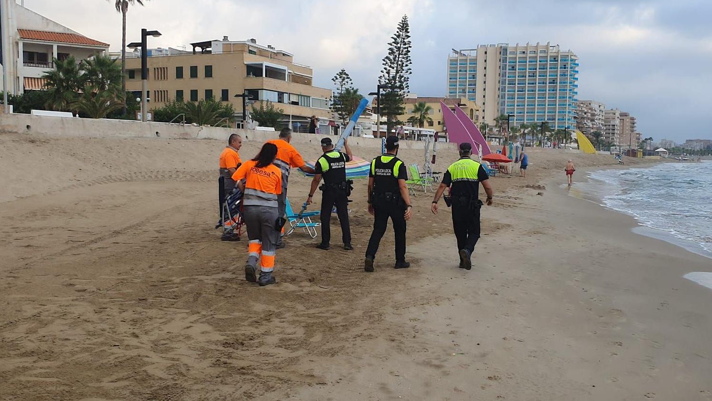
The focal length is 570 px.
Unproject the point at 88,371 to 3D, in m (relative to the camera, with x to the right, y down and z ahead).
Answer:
(-1.67, 1.07, 3.59)

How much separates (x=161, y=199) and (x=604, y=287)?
9550 mm

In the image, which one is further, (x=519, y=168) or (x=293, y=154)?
(x=519, y=168)

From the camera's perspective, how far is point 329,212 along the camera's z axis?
26.5 feet

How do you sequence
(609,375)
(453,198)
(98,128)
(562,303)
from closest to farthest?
1. (609,375)
2. (562,303)
3. (453,198)
4. (98,128)

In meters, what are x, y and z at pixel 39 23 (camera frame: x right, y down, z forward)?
(-24.70, -13.81, 46.25)

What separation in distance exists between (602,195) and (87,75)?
28.6 m

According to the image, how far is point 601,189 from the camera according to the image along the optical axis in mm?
28105

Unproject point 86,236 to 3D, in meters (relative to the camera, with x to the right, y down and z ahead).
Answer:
(-3.99, 0.54, 8.61)

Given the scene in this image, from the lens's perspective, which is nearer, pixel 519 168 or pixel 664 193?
pixel 664 193

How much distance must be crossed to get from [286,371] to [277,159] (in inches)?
159

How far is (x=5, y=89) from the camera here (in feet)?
76.6

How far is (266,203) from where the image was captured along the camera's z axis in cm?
590

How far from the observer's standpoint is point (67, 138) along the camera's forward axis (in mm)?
17720

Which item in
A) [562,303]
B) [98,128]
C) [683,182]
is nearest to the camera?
[562,303]

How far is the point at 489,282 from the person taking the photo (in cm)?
641

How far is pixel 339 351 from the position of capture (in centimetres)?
416

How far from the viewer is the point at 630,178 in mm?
44878

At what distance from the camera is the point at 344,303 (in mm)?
5455

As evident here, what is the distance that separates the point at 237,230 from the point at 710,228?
11.8 m

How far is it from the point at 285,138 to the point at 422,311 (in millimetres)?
3675

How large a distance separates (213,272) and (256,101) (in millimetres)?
50629

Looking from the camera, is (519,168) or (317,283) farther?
(519,168)
